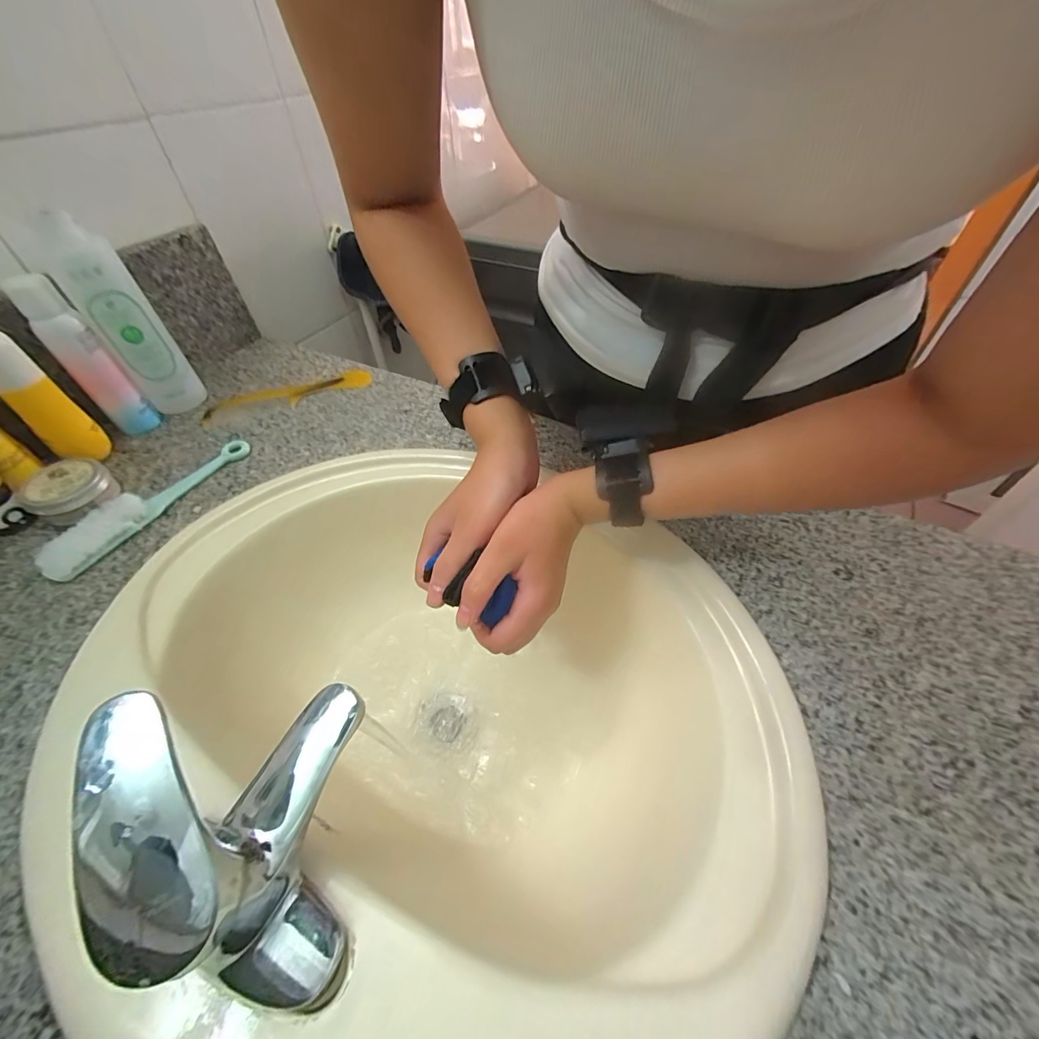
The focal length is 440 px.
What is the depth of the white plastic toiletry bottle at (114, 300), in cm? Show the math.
Edge pixels: (43, 212), (197, 408)
Actual size across the view ≈ 28.2 cm
Size in pixels = √((197 − 43)² + (408 − 212)²) = 249 px
Distance from the camera = focal length × actual size ÷ size in pixels = 440 × 28.2 ÷ 249 = 49.8 cm
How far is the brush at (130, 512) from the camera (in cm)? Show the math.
Edge pixels: (42, 576), (235, 440)
Actual size across the view ≈ 24.1 cm
Size in pixels = √((235 − 42)² + (576 − 440)²) = 236 px
Distance from the camera = focal length × actual size ÷ size in pixels = 440 × 24.1 ÷ 236 = 44.9 cm
